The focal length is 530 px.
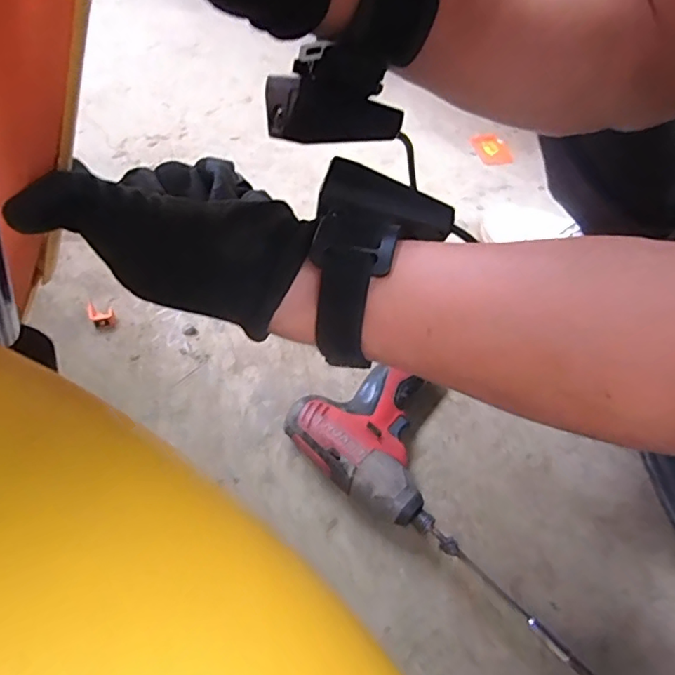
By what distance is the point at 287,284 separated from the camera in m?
0.24

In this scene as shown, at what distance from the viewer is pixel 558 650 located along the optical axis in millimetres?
402

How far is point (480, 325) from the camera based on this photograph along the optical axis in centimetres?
20.2

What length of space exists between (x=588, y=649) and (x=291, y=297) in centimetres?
41.6

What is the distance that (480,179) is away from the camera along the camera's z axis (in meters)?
0.81

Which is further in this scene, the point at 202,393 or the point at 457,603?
the point at 202,393

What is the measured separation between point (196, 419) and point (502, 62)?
41.9cm

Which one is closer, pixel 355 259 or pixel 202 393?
pixel 355 259

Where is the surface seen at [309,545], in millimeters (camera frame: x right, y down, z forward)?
(-25, 184, 473)

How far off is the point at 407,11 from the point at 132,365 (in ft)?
1.50

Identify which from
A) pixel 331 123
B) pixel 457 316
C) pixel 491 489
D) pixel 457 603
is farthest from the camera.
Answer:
pixel 491 489

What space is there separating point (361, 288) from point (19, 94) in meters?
0.14

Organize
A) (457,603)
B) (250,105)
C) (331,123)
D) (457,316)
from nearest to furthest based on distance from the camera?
(457,316) < (331,123) < (457,603) < (250,105)

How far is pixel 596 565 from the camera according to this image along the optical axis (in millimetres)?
470

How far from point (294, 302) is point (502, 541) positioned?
0.36m

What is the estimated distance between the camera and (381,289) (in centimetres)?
22.2

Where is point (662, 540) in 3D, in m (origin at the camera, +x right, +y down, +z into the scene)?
(0.302, 0.189, 0.495)

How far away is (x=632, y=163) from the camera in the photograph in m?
0.50

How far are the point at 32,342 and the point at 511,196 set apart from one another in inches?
29.09

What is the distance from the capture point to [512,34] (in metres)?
0.26

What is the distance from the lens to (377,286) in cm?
22.4

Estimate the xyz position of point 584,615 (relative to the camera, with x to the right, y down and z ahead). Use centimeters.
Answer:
(20.8, 23.3, 44.8)

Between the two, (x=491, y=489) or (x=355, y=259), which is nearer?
(x=355, y=259)
